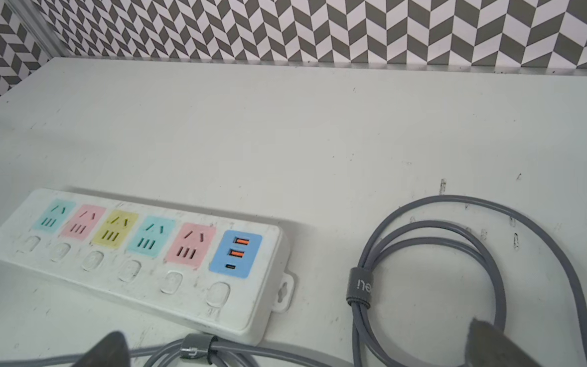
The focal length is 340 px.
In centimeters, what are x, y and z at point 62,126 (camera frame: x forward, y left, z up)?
(48.9, 36.1, 8.3)

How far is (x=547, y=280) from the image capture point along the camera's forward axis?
0.246 m

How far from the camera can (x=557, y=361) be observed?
0.710 feet

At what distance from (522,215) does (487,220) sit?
0.079 ft

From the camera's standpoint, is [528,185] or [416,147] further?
[416,147]

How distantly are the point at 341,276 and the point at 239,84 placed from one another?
1.036 ft

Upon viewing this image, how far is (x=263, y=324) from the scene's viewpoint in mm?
252

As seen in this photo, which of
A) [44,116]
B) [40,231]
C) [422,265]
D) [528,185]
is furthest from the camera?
[44,116]

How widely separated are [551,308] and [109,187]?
41.0 centimetres

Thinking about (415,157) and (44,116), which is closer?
(415,157)

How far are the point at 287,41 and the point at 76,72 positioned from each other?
44.5cm

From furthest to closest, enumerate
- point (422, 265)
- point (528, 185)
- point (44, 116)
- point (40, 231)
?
point (44, 116), point (40, 231), point (528, 185), point (422, 265)

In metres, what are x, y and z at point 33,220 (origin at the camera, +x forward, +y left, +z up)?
(0.341, 0.277, -0.036)

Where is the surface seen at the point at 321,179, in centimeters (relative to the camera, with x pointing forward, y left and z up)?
(33.4, -2.7, 0.5)

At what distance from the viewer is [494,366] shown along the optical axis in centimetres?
8.5

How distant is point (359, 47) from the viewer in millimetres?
431

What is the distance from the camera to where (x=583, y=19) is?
0.329 meters

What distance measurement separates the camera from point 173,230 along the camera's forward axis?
0.302 meters

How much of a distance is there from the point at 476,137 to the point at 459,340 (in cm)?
18.9

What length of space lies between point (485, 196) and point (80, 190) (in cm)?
42.3

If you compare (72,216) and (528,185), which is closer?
(528,185)

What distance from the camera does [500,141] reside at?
333 millimetres

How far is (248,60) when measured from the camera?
0.513m
